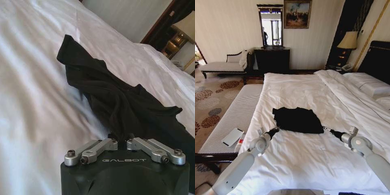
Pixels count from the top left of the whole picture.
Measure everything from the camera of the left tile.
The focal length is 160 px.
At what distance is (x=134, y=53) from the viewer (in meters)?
0.962

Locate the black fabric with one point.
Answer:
[126,106]

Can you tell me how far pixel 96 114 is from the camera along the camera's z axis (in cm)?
27.3

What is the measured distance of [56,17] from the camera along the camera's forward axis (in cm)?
61.0

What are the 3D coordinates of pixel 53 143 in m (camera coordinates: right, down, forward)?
(-0.053, 0.056, 0.199)

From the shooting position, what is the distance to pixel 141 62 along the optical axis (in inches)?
34.97

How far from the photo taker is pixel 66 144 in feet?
0.677

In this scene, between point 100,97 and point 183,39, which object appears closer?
point 100,97

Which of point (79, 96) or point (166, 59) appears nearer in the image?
point (79, 96)

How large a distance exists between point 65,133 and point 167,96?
23.11 inches

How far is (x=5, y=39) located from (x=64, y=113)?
19.9 centimetres

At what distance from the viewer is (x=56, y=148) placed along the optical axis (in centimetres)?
19.6

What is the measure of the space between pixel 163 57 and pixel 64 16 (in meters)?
1.266

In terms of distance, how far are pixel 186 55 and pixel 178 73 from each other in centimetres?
143.1

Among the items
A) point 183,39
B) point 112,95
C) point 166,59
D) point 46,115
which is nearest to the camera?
point 46,115

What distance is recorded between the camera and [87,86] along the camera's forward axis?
0.927ft

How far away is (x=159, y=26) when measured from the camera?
10.771ft

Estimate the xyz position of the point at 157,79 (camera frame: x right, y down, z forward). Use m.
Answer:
(0.300, -0.092, 0.775)
